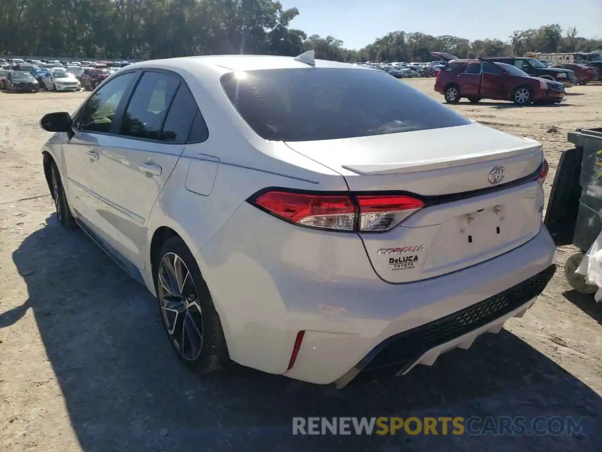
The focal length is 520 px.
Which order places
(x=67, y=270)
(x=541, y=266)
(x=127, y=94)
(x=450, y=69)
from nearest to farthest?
1. (x=541, y=266)
2. (x=127, y=94)
3. (x=67, y=270)
4. (x=450, y=69)

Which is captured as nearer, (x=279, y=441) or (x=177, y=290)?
(x=279, y=441)

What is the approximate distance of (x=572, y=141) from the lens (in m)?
3.76

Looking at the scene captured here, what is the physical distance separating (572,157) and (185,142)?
2.79m

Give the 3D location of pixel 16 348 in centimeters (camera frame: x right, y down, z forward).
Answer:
(-172, 74, 314)

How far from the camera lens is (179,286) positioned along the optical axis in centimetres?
278

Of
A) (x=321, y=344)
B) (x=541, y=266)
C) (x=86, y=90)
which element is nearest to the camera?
(x=321, y=344)

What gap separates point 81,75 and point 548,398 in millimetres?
41752

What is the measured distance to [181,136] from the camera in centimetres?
280

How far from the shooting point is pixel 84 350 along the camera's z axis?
310 centimetres

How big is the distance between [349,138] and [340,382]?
3.64 feet

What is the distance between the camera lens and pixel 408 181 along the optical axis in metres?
2.03

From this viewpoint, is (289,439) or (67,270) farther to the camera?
(67,270)

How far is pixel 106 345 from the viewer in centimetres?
315

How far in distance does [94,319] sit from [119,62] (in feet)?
181

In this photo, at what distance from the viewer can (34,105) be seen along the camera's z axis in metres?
22.2

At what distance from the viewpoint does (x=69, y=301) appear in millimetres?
3730

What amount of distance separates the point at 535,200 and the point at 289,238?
1.35 m

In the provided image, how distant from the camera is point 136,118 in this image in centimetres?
338

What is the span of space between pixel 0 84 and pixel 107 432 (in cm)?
3856

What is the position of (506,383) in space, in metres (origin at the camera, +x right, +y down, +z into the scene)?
(1.08, 0.83, 2.73)

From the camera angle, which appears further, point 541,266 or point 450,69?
point 450,69

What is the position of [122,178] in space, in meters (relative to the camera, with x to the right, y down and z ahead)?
(-1.15, -0.30, 3.33)
